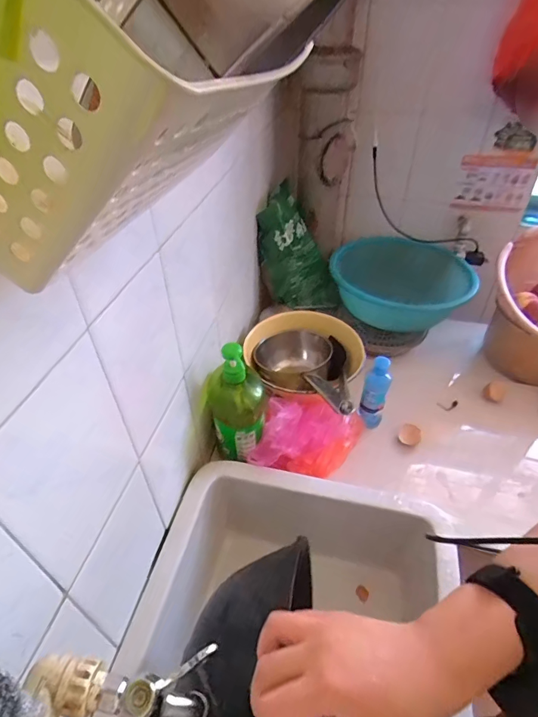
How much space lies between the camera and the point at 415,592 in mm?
704

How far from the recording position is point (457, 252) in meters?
1.028

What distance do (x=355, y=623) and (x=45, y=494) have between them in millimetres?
264

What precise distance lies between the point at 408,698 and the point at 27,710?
9.91 inches

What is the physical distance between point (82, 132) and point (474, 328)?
3.529ft

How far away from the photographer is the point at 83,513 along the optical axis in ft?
1.320

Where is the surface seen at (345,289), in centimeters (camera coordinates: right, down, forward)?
(16.7, -15.1, 89.1)

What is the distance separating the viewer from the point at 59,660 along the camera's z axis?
31.1 centimetres

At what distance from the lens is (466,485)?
2.393ft

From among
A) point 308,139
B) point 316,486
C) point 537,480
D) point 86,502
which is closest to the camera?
point 86,502

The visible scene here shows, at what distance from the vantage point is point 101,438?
0.409m

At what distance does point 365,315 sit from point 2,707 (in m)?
0.859

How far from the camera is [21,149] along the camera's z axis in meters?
0.138

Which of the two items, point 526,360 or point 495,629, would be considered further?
point 526,360

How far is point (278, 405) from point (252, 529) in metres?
0.238

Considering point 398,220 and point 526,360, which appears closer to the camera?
point 526,360

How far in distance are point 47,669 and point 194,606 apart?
447 millimetres

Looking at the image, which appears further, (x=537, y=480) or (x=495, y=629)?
(x=537, y=480)

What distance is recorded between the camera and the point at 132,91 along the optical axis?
0.379ft

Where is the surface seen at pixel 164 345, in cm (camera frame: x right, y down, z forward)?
(-13.9, -1.8, 54.7)

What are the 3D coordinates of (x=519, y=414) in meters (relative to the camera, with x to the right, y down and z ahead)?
(0.497, 0.112, 0.814)

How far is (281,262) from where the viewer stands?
0.936 meters

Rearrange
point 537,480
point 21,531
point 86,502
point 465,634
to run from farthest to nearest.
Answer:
point 537,480
point 86,502
point 21,531
point 465,634
